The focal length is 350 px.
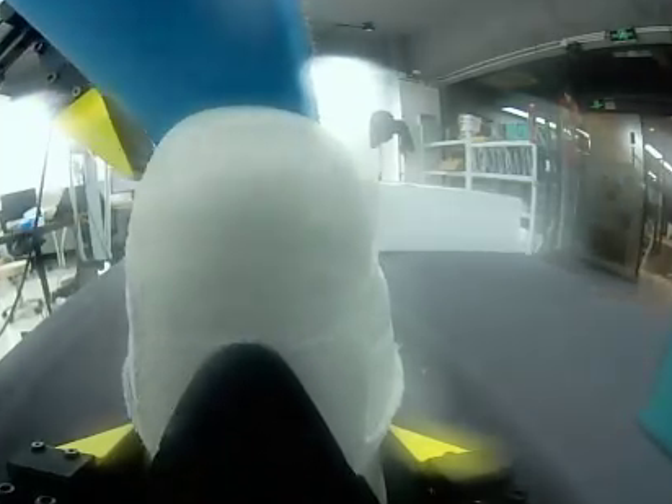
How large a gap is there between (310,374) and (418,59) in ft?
18.52

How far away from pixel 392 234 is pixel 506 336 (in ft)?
0.95

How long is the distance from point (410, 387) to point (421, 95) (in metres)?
5.55

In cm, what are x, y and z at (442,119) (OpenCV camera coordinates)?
(177.4, -214.1, 508.7)

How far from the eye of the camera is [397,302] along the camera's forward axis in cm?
29.7

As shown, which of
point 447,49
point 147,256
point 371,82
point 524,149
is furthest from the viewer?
point 371,82

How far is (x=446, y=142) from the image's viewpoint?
468.0 centimetres

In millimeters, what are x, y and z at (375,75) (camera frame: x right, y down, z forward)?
(699, -2625, 4649)

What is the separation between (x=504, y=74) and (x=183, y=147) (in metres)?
5.11

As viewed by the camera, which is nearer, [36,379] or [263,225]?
[263,225]

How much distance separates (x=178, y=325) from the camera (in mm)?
72

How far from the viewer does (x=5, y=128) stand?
285.9 centimetres

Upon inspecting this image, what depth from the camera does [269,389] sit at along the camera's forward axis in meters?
0.07

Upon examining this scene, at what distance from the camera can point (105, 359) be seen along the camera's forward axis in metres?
0.17

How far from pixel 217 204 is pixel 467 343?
0.663 feet

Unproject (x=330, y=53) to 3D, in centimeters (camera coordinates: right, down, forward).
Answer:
(6.2, -287.0, 437.4)

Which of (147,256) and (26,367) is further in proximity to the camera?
(26,367)

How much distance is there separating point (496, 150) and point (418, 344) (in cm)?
403.8

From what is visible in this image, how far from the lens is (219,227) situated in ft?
0.24

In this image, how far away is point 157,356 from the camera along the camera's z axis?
73 millimetres

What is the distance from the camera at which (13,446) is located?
0.281 ft

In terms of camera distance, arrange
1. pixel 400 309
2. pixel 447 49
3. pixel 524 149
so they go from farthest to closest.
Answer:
1. pixel 447 49
2. pixel 524 149
3. pixel 400 309

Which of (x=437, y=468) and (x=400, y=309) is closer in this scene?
(x=437, y=468)
